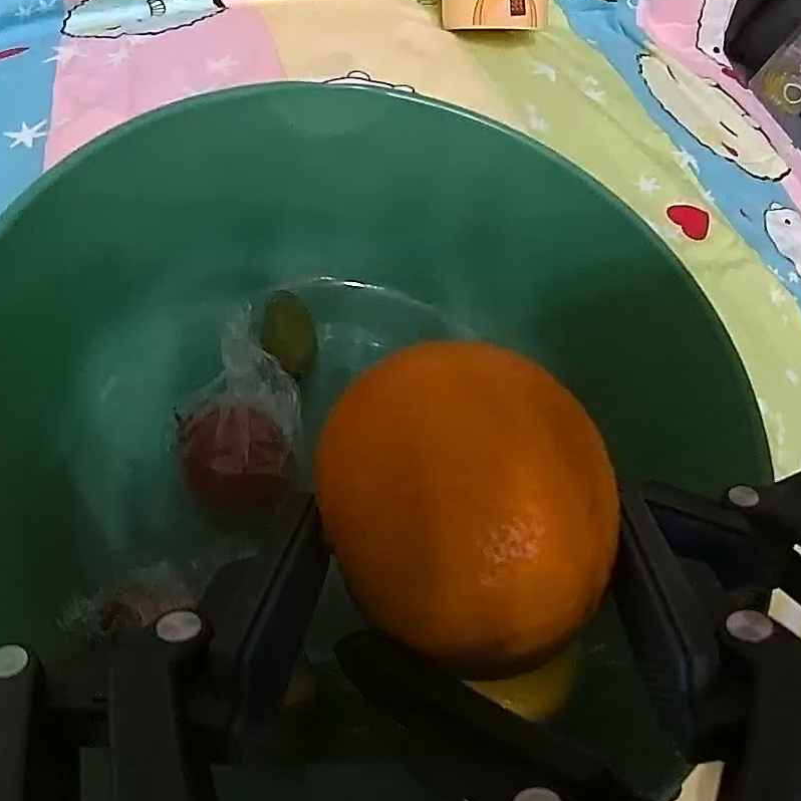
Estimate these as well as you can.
Quick check: width of the orange located at x=464, y=477? [centimeters]
5.0
Find the distance between the green bowl located at x=414, y=219 and the orange located at x=464, y=477. [centimeters]
12.6
Which one is less deep in the scene, the orange located at x=464, y=477 or the green bowl located at x=414, y=219?
orange
